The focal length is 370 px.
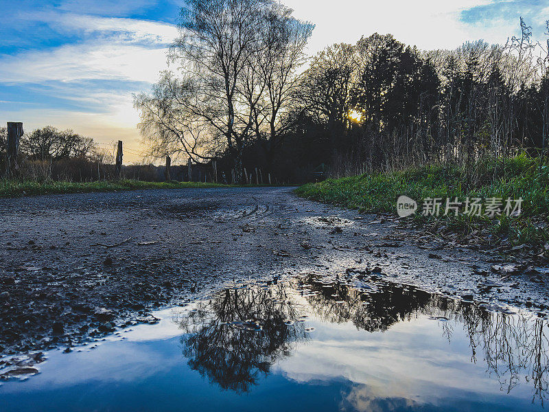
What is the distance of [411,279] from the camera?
3.04 meters

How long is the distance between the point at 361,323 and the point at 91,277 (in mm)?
2053

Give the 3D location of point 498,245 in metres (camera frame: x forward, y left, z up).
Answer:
(4.02, -2.44, -0.43)

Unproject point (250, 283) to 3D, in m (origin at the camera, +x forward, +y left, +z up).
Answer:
(2.84, 0.18, -0.59)

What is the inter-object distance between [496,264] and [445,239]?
1.13 m

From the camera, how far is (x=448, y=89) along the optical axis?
943 centimetres

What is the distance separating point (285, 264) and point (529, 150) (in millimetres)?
6535

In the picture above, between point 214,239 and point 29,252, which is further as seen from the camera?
point 214,239

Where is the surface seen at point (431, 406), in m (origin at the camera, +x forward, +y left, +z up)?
(1.35, -0.57, -0.73)

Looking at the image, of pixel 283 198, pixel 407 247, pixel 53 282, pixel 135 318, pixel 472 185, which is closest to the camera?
pixel 135 318

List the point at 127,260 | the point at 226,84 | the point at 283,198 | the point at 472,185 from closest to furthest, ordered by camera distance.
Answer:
1. the point at 127,260
2. the point at 472,185
3. the point at 283,198
4. the point at 226,84

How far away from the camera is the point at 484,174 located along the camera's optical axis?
655cm

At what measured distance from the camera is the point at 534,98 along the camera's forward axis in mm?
7031

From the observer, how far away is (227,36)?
90.3 feet

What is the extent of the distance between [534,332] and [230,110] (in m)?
28.7

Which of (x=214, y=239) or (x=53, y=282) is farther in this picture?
(x=214, y=239)

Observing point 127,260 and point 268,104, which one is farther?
point 268,104

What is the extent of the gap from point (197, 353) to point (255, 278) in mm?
1262

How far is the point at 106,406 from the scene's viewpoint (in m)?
1.33

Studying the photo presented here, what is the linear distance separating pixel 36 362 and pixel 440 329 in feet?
6.58

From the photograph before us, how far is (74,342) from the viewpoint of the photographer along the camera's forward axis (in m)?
1.82

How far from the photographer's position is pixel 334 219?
6.80m

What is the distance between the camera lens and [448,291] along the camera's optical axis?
2.71m
